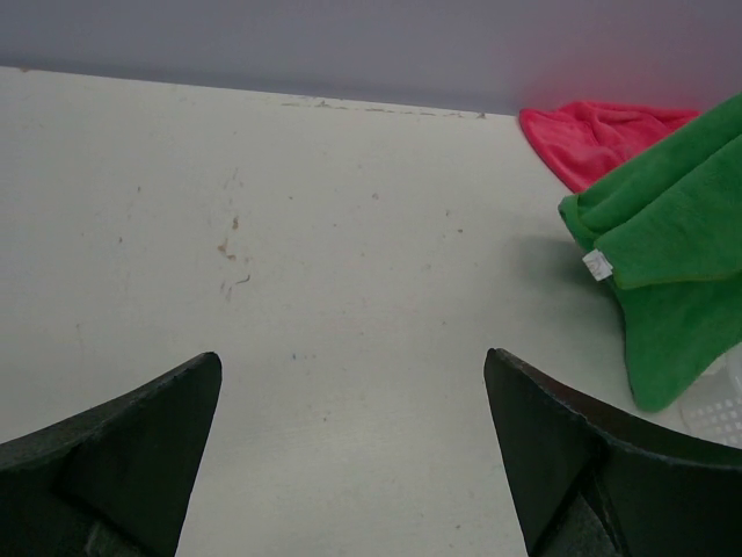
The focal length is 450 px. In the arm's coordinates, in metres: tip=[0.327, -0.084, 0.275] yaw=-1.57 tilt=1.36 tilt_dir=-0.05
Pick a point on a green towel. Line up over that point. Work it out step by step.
Green towel: pixel (663, 215)
Going straight down, the gripper lands at: (291, 465)
Gap right in the image ≈ 0.290 m
Gap up in the image ≈ 0.191 m
Image right, in the arm's axes = (cos(yaw), sin(yaw)) = (cos(-1.57), sin(-1.57)) = (0.001, -1.000)
Image up, in the arm's axes = (-sin(yaw), cos(yaw)) = (1.000, 0.001)
Move = gap right · image right + gap up · image up = 0.290 · (0.001, -1.000) + 0.191 · (1.000, 0.001) = (0.191, -0.290) m
New position = tip + move = (0.327, -0.084) + (0.191, -0.290) = (0.518, -0.374) m
Distance to move = √(0.191² + (-0.290)²) = 0.347 m
Lined up before moving (within 0.02 m)? 0.347 ≥ 0.02, so no
